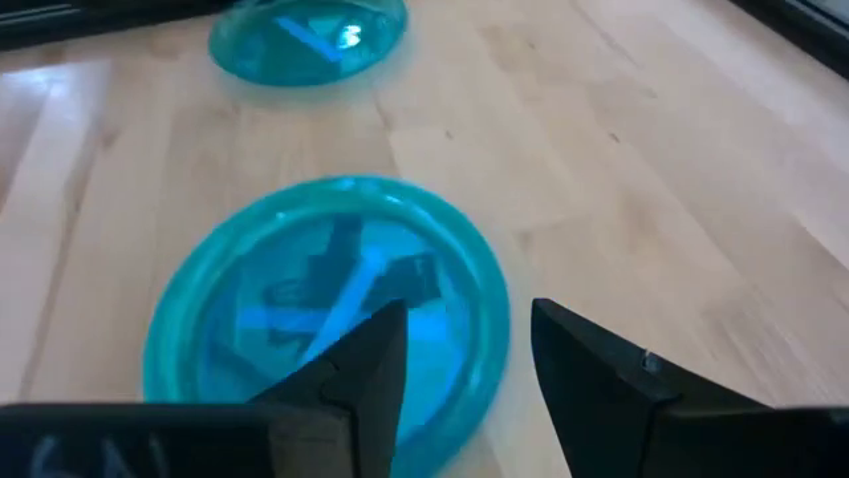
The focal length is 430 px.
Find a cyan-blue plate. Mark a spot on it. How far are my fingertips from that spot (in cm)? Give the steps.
Where the fingertips would meet: pixel (469, 315), depth ≈ 10.9 cm
Cyan-blue plate: pixel (342, 244), depth ≈ 22.4 cm
Ahead = object depth - fingertip depth = 22.4 - 10.9 = 11.5 cm
Right of the fingertips ≈ -5.4 cm
Down from the fingertips ≈ -1.7 cm
Straight-line distance = √(ahead² + right² + down²) = √(11.5² + (-5.4)² + (-1.7)²) = 12.8 cm
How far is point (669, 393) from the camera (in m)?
0.061
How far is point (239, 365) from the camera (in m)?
0.189
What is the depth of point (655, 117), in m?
0.272
